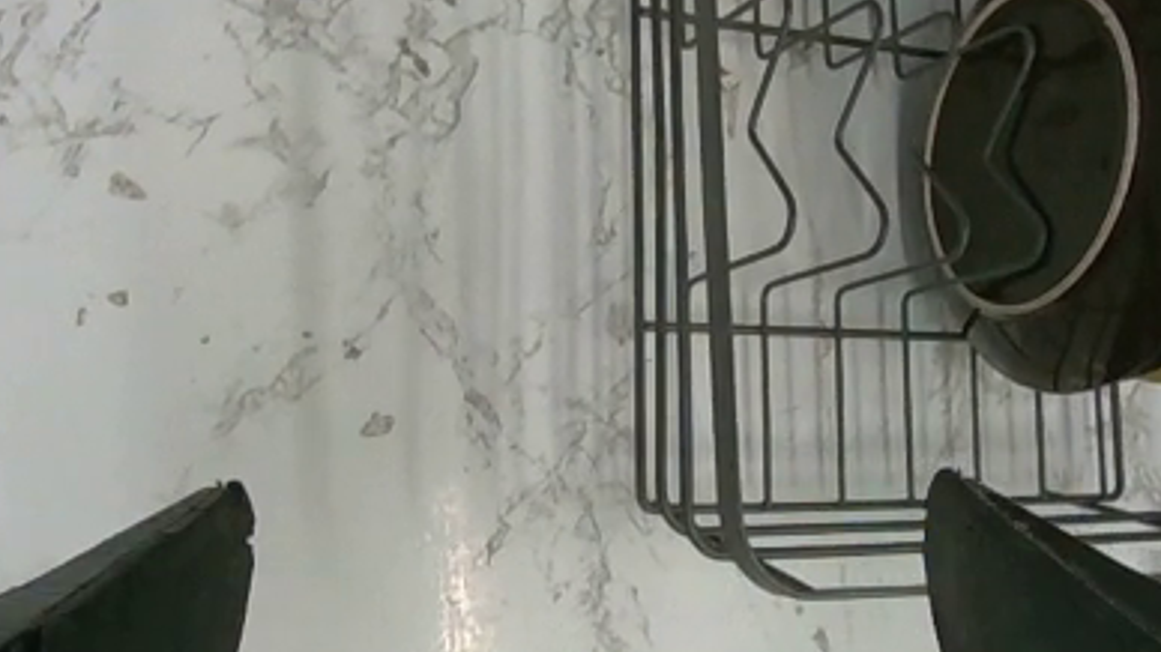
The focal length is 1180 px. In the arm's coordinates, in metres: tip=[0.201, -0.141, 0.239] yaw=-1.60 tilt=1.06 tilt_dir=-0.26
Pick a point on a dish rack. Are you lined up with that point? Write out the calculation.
Dish rack: pixel (809, 378)
Going straight down, the gripper lands at: (299, 522)
Offset right in the image ~ 0.182 m
Offset up in the image ~ 0.052 m
Image right, in the arm's axes = (cos(yaw), sin(yaw)) = (cos(-1.60), sin(-1.60)) = (-0.029, -1.000)
Image up, in the arm's axes = (-sin(yaw), cos(yaw)) = (1.000, -0.029)
Move = offset right * image right + offset up * image up = 0.182 * (-0.029, -1.000) + 0.052 * (1.000, -0.029) = (0.047, -0.184) m
Target = tip + move = (0.201, -0.141) + (0.047, -0.184) = (0.248, -0.325) m
Distance to move = sqrt(0.047**2 + (-0.184)**2) = 0.190 m
Lined up (within 0.02 m)? 0.190 >= 0.02, so no
